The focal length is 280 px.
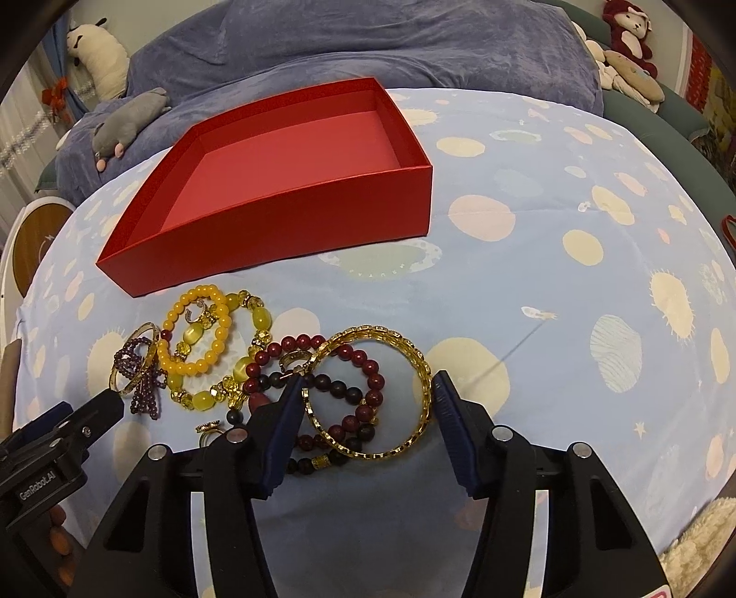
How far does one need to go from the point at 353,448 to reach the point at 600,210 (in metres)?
0.26

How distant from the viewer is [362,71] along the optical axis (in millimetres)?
617

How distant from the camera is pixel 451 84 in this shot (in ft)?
2.03

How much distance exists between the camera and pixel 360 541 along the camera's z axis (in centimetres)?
9.3

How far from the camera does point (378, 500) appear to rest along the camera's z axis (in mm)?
103

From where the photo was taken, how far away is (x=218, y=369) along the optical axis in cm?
14.2

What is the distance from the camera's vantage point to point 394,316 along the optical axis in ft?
0.48

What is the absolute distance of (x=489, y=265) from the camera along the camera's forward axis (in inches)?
6.21

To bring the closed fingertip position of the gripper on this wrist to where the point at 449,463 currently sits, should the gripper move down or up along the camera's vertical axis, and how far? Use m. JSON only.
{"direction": "down", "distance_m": 0.030}

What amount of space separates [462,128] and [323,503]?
1.128ft

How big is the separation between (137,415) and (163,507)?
0.14 meters

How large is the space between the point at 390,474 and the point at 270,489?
6.2cm

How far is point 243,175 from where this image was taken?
244 millimetres

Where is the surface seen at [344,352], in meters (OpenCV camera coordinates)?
(-0.012, 0.021, 0.136)

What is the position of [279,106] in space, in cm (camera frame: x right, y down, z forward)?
(-11.0, -24.9, 27.1)

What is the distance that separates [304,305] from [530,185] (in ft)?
0.67

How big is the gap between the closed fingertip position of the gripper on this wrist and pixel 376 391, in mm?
7

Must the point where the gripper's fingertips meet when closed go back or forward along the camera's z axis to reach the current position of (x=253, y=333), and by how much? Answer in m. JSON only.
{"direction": "forward", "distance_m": 0.023}

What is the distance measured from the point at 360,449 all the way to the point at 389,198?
0.12 m

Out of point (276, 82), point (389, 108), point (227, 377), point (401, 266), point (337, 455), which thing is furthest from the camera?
point (276, 82)

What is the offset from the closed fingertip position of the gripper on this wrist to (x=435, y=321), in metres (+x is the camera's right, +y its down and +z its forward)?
(0.032, -0.030, 0.014)

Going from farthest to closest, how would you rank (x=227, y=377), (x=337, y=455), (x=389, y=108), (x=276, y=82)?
(x=276, y=82) > (x=389, y=108) > (x=227, y=377) > (x=337, y=455)

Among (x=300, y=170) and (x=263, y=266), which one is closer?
(x=263, y=266)

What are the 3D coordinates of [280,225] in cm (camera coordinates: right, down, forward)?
(-5.0, -4.8, 15.1)

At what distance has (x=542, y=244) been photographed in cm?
16.2

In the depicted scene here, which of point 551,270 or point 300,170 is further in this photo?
point 300,170

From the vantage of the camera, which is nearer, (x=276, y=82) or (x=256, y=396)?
(x=256, y=396)
